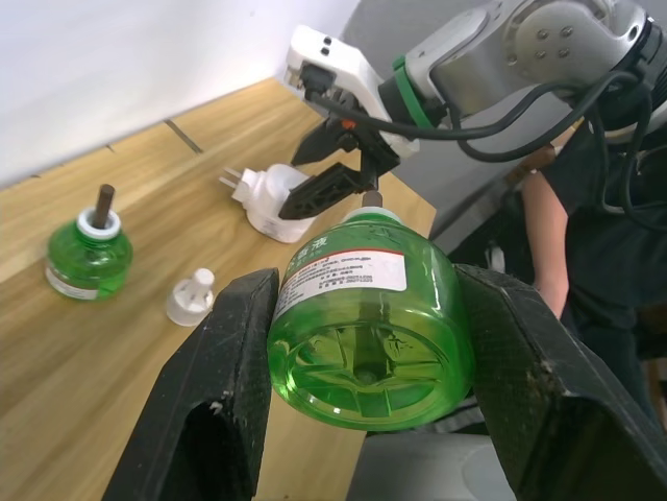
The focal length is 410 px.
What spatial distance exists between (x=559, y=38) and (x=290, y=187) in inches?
8.30

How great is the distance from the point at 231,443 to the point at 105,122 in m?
0.32

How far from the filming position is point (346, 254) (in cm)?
8.5

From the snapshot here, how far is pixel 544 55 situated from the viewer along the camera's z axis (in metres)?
0.24

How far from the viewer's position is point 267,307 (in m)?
0.09

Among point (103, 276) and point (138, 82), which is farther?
point (138, 82)

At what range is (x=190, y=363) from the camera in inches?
2.55

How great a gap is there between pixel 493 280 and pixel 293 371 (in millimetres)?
44

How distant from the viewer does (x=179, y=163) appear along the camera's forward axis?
1.192 feet

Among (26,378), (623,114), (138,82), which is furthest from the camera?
(138,82)

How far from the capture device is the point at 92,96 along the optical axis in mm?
278

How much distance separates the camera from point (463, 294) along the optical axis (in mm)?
90

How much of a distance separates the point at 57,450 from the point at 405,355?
201mm

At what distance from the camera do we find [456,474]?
351 millimetres

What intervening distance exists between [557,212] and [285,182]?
67.3 cm

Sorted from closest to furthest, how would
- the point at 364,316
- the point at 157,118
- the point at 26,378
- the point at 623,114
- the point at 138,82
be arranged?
the point at 364,316 < the point at 26,378 < the point at 623,114 < the point at 138,82 < the point at 157,118

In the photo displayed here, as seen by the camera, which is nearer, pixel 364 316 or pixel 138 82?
pixel 364 316

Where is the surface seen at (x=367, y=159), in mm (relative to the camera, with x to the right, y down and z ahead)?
(24, -64, 306)

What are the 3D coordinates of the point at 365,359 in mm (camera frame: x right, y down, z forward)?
(6, 22, 81)

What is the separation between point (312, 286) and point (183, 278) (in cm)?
23.4

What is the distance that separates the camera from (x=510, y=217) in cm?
88.6

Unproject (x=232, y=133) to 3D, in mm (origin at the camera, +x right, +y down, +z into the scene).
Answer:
(-105, -117, 433)

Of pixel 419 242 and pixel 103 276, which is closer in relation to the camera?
pixel 419 242
